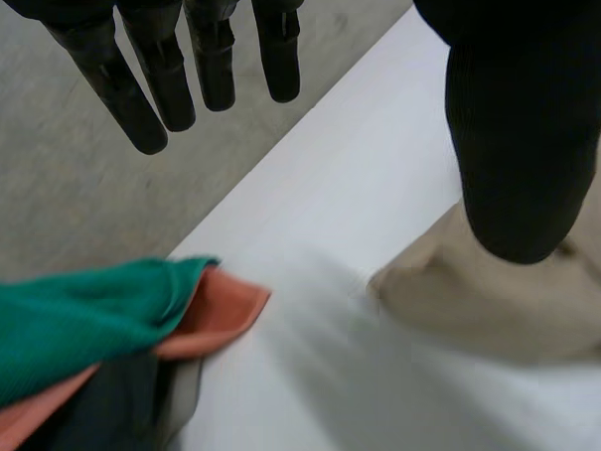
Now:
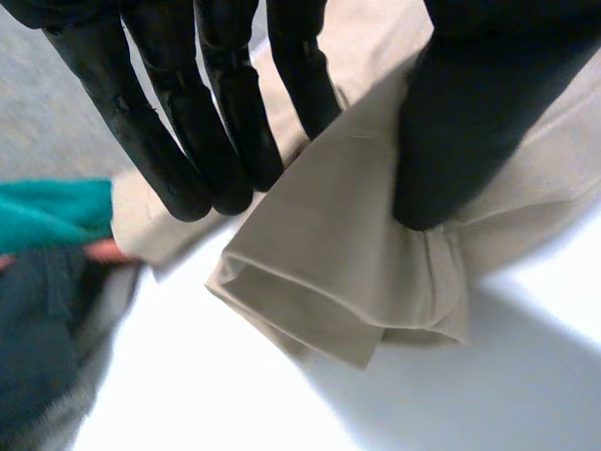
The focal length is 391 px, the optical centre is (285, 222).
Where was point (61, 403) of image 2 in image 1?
out of view
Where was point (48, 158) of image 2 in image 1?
[90, 230]
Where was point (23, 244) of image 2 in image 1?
[103, 354]
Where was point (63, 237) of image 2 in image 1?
[137, 342]
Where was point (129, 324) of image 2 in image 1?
[205, 431]
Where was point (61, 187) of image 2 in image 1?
[125, 281]
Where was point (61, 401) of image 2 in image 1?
out of view
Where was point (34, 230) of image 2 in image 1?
[112, 339]
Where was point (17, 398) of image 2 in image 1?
out of view
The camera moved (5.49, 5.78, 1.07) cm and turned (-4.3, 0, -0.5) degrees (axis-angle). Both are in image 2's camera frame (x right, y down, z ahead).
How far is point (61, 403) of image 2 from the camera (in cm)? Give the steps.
Match in image 1: out of view, so can't triangulate
Depth ≈ 24.9 cm
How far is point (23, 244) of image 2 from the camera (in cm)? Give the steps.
Match in image 1: (103, 354)
Lens distortion: small
With the camera's turn undone = (103, 354) rotated by (4.3, 0, 0.5) degrees = (106, 321)
Disparity in x = 106 - 23 = 83 px
Pixels from centre = 106 - 285 = -179 px
Depth = (focal length · move right - pixels from centre · move ahead) / disparity = (391 · 5.49 - (-179) · 1.07) / 83 = (2146.59 - (-191.53)) / 83 = 2338.12 / 83 = 28.2 cm
